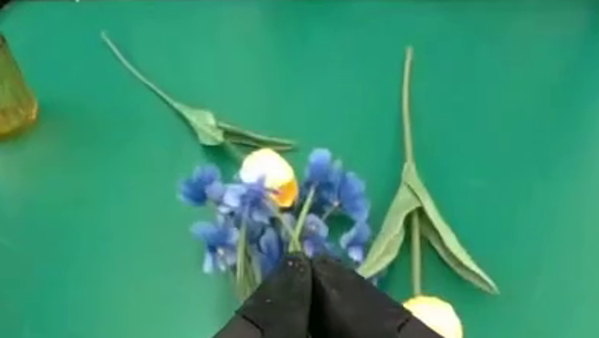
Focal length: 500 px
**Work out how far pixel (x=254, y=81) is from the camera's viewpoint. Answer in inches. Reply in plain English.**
The estimated depth of pixel (x=254, y=81) from the camera is 18.1 in.

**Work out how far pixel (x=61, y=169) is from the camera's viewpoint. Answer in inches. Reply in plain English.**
The estimated depth of pixel (x=61, y=169) from the camera is 15.0 in.

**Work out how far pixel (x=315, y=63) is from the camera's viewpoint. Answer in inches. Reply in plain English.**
The estimated depth of pixel (x=315, y=63) from the camera is 18.9 in.

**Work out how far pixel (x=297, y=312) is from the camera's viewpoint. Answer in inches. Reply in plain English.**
The estimated depth of pixel (x=297, y=312) from the camera is 3.0 in.

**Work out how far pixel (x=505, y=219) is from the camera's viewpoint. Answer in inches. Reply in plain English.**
The estimated depth of pixel (x=505, y=219) from the camera is 13.0 in.

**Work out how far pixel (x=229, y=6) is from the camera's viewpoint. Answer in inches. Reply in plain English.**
The estimated depth of pixel (x=229, y=6) from the camera is 22.9 in.

